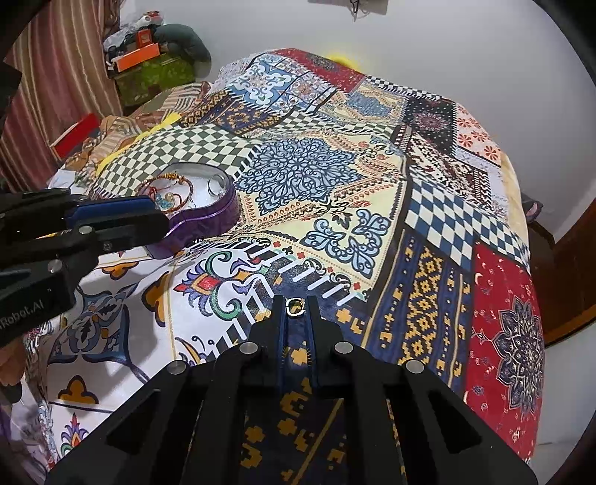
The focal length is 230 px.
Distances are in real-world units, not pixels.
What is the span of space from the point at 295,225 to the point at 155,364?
127 mm

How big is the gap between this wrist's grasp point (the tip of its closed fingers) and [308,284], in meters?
0.018

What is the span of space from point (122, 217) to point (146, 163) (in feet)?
0.706

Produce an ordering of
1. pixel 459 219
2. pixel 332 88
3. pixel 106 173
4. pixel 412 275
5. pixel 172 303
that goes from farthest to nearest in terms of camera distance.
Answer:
1. pixel 332 88
2. pixel 106 173
3. pixel 459 219
4. pixel 412 275
5. pixel 172 303

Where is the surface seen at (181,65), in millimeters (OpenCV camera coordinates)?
(-738, -1222, 1060)

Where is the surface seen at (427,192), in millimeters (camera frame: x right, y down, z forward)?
(132, -53, 189)

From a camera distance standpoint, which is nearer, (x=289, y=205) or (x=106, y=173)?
(x=289, y=205)

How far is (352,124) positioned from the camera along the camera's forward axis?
1.018 ft

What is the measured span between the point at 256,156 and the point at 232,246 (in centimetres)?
14.3

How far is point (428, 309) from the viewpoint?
0.438 feet

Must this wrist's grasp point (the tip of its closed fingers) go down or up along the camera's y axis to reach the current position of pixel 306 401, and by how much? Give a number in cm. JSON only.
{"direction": "down", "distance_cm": 3.8}

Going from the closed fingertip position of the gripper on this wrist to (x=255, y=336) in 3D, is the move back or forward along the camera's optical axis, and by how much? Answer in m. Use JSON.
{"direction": "back", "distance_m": 0.041}

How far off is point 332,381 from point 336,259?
87 millimetres

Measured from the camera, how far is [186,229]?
0.179 metres

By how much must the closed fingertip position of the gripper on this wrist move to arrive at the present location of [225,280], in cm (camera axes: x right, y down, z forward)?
(-4.0, -1.6, 0.4)

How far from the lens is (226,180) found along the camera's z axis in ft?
0.620

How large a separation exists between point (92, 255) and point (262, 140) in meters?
0.279

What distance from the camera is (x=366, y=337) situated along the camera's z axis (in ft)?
0.383

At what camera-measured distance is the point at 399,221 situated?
163mm

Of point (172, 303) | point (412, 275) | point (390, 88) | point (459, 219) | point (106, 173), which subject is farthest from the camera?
point (390, 88)

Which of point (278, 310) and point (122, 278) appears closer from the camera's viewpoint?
point (278, 310)

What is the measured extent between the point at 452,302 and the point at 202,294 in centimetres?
17.8

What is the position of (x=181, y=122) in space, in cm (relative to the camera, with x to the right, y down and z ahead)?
(-20.3, -23.1, 34.9)

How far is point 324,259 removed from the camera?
143 mm

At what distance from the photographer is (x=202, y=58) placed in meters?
1.098

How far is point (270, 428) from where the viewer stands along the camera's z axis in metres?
0.084

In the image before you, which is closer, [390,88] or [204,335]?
[204,335]
